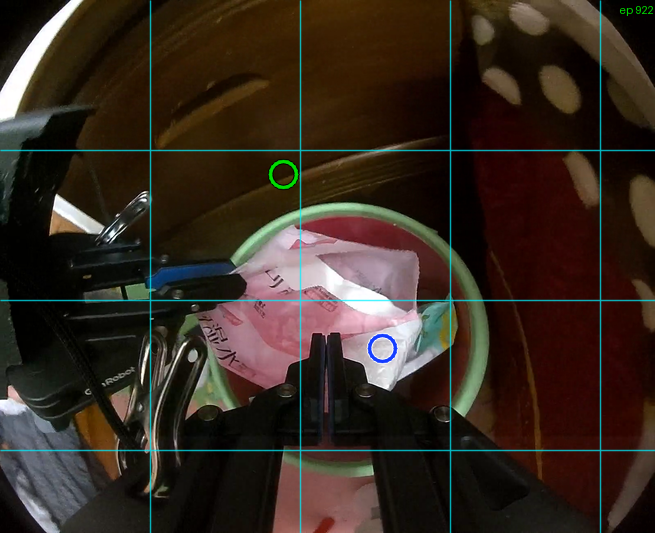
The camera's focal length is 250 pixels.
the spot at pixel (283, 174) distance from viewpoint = 7.6 inches.
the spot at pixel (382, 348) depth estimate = 4.8 inches.
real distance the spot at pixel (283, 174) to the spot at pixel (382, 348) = 6.0 inches.
